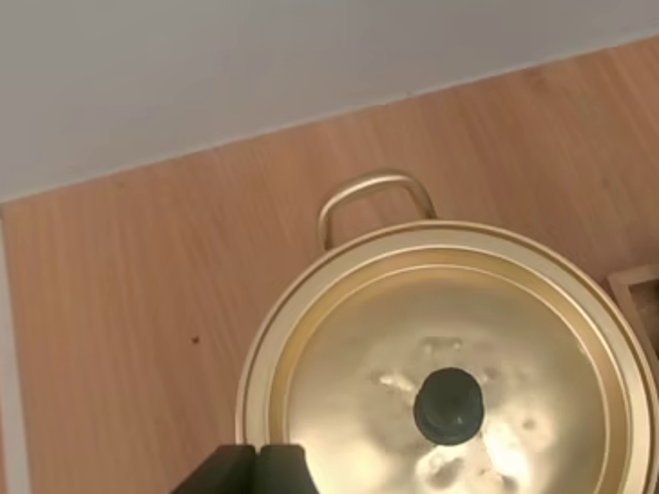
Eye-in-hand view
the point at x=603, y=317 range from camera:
29.5 cm
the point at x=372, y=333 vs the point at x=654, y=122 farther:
the point at x=654, y=122
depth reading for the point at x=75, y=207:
42.6 cm
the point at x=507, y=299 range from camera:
30.5 cm
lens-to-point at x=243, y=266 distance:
40.0 cm
